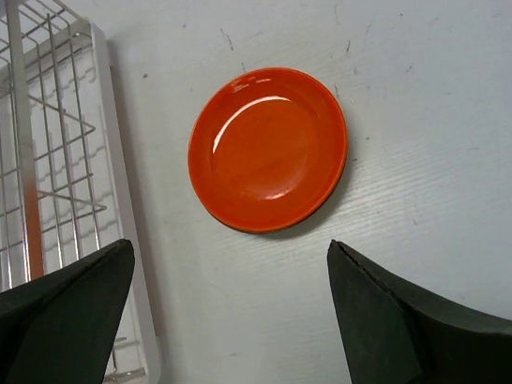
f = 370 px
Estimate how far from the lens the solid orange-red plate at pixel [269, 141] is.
Roughly 0.344 m from the viewpoint.
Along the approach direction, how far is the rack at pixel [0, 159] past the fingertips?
Approximately 0.258 m.
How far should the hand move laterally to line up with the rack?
Should be 0.310 m left.
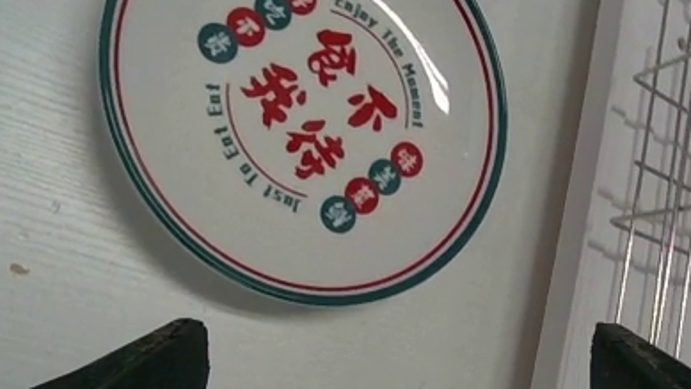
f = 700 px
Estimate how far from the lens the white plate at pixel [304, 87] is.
Roughly 0.333 m from the viewpoint.
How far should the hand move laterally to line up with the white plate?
Should be 0.051 m left.
